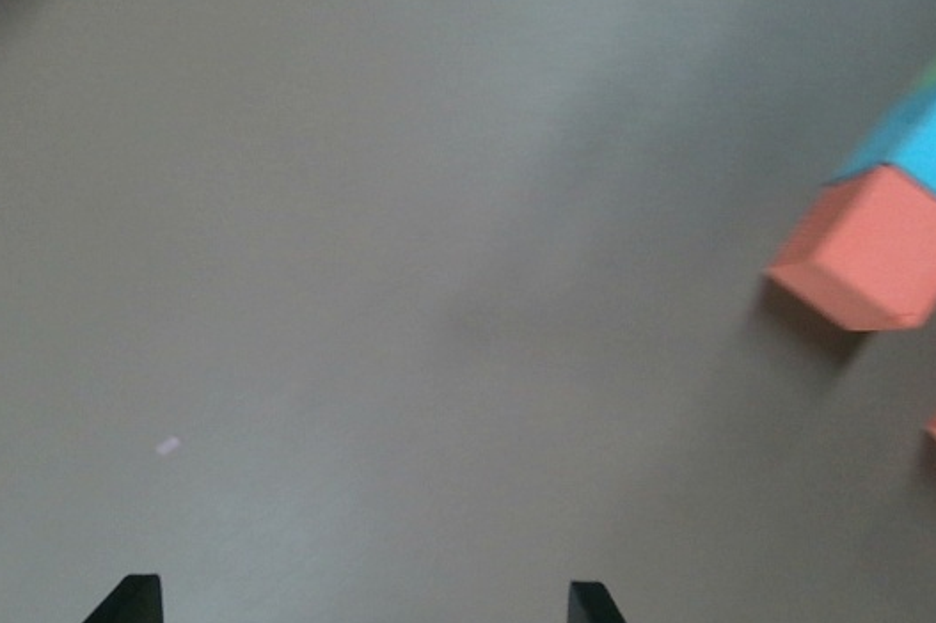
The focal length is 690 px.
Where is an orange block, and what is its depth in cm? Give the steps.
Location: (876, 252)
Opposite edges: (830, 318), (923, 188)
Apparent size = √((923 - 830)² + (318 - 188)²) = 160 px
Real size ≈ 8.2 cm
Distance from the camera = focal length · real size / apparent size = 690 · 8.2 / 160 = 35.4 cm
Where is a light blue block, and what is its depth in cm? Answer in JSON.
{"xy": [924, 137], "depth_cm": 34.8}
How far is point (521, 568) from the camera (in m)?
0.42
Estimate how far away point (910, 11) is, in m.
0.40
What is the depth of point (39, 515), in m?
0.45
